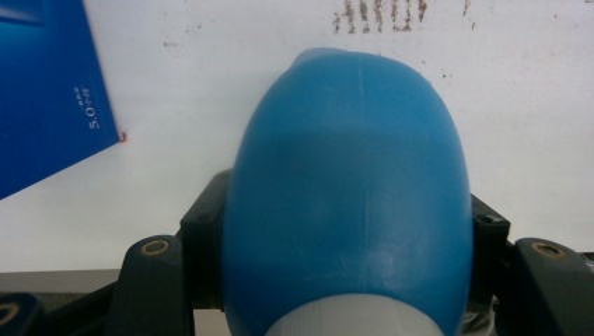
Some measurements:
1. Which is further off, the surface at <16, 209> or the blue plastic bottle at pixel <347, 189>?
the surface at <16, 209>
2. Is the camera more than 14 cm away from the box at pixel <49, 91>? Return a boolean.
true
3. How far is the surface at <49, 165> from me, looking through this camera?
about 19.5 cm
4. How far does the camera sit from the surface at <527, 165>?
about 28.2 cm
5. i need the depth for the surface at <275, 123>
about 7.6 cm
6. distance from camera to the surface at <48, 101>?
about 19.6 cm
